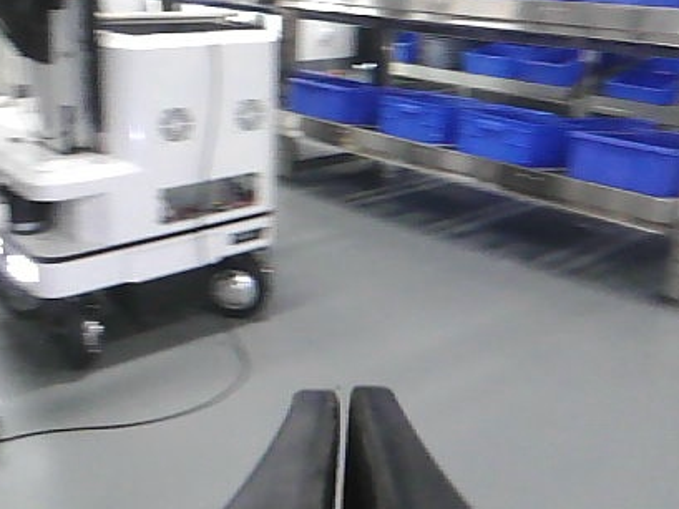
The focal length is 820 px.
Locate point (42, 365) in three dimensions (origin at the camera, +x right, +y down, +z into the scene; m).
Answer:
(-0.700, 0.262, 1.950)

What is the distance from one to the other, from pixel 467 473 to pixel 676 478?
0.440 m

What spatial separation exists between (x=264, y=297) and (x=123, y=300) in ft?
1.228

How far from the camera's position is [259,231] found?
2.253 metres

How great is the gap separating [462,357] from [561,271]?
2.709ft

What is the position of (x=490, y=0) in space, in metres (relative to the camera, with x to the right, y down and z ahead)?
(0.525, -0.885, 2.847)

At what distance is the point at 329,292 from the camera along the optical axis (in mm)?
2417

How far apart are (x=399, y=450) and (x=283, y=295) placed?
229.1 centimetres

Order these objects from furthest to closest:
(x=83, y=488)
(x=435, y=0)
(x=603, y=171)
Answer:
(x=435, y=0) → (x=603, y=171) → (x=83, y=488)

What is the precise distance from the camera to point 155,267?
2023 mm

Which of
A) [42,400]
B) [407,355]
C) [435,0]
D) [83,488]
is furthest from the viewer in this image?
[435,0]

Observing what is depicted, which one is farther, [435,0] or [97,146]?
[435,0]

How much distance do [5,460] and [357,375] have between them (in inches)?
33.85

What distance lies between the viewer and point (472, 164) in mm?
3033

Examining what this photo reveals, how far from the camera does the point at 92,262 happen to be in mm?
1890

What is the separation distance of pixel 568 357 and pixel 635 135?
2.883 ft

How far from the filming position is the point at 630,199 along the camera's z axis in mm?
2560

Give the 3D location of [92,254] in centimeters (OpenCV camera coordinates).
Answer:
(-56.7, 0.0, 188.9)

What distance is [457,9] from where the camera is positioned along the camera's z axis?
2962 millimetres

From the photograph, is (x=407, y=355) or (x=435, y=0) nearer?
(x=407, y=355)

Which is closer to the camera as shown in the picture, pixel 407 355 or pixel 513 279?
pixel 407 355

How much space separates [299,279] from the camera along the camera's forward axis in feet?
8.190

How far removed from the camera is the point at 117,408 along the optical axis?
1.781 metres
